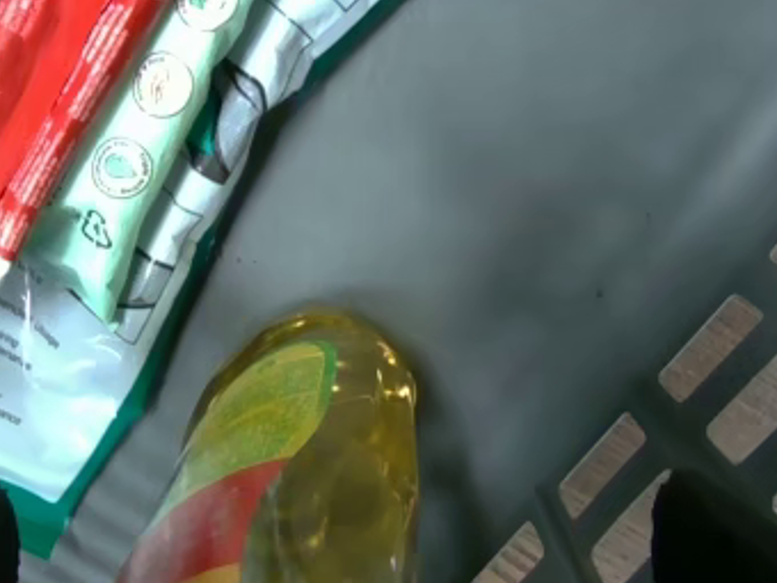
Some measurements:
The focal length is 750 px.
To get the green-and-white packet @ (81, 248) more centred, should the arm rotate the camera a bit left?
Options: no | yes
yes
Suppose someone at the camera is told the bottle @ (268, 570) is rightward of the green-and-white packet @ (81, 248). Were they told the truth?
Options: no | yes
yes
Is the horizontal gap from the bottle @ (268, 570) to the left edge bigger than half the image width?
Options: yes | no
no
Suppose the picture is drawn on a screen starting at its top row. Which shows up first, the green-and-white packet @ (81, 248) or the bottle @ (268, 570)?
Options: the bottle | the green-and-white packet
the green-and-white packet
